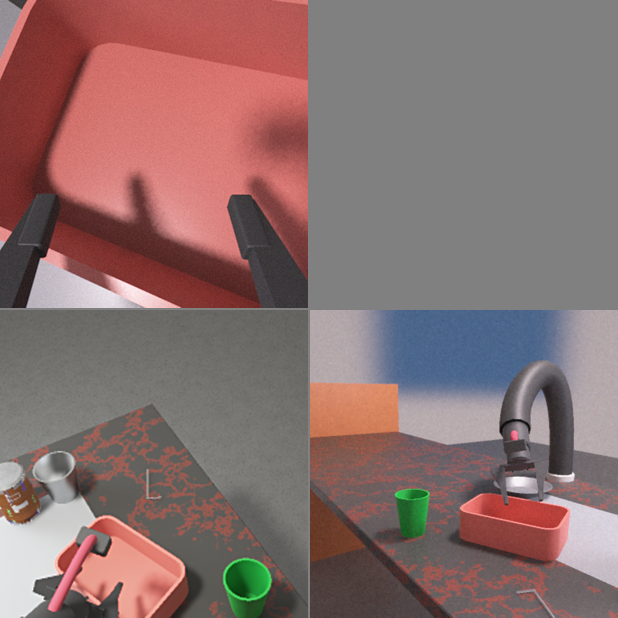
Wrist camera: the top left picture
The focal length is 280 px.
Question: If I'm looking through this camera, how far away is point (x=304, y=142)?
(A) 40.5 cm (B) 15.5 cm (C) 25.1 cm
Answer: (B) 15.5 cm

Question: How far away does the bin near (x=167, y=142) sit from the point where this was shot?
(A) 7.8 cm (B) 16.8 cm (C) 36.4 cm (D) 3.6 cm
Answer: (B) 16.8 cm

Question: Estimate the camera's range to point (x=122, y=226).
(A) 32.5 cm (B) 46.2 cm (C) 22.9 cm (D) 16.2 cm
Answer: (D) 16.2 cm

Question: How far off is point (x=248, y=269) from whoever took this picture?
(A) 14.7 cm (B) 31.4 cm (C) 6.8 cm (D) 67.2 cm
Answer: (A) 14.7 cm

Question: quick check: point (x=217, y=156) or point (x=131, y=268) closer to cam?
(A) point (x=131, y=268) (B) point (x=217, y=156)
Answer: (A) point (x=131, y=268)

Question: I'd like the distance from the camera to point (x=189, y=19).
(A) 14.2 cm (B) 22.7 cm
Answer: (A) 14.2 cm

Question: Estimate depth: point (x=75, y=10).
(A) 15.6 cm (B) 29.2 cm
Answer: (A) 15.6 cm

